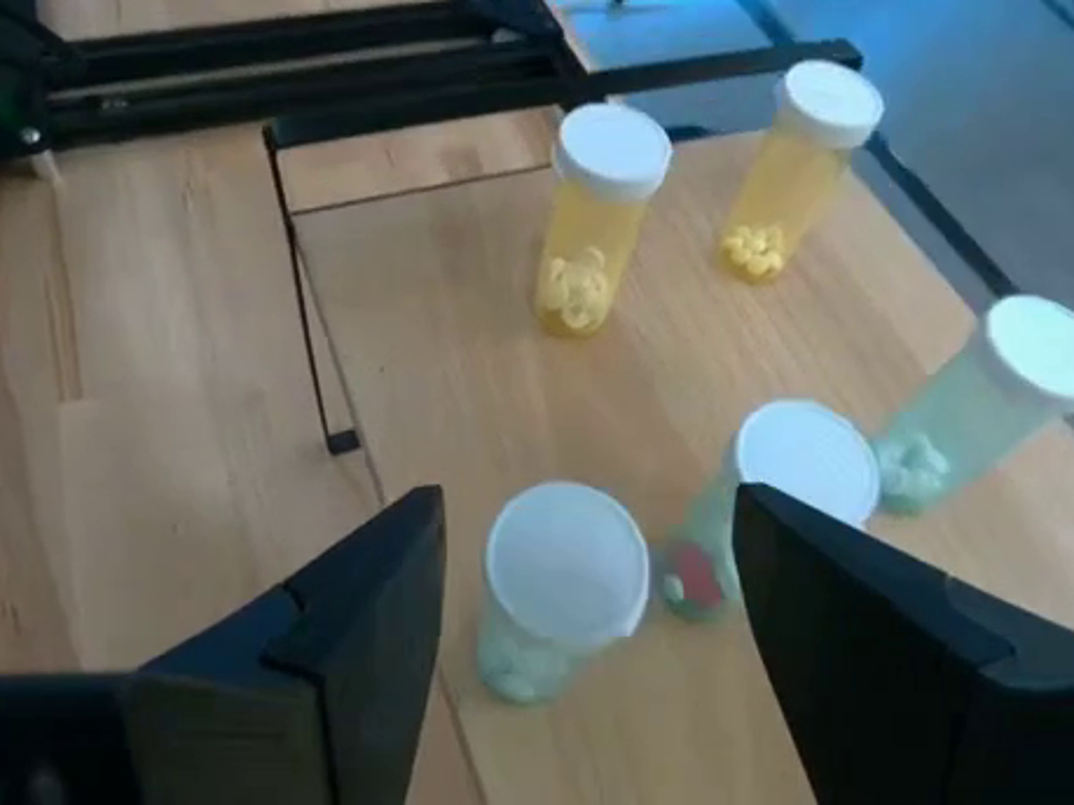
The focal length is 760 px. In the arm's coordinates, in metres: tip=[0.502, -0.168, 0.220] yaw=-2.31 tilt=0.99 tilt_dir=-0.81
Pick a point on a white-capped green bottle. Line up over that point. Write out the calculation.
White-capped green bottle: at (551, 590)
Spot straight below the gripper: (588, 548)
Gap right in the picture: about -0.006 m
Gap up in the picture: about -0.007 m
Picture right, in the arm's axes = (cos(yaw), sin(yaw)) = (cos(-2.31), sin(-2.31)) = (-0.674, -0.739)
Picture up, in the arm's axes = (-sin(yaw), cos(yaw)) = (0.739, -0.674)
Move = gap right * picture right + gap up * picture up = -0.006 * (-0.674, -0.739) + (-0.007) * (0.739, -0.674) = (-0.001, 0.009) m
Target = tip + move = (0.502, -0.168) + (-0.001, 0.009) = (0.501, -0.159) m
Distance to move = sqrt((-0.001)^2 + 0.009^2) = 0.009 m
Already lined up (within 0.02 m)? 0.009 < 0.02, so yes
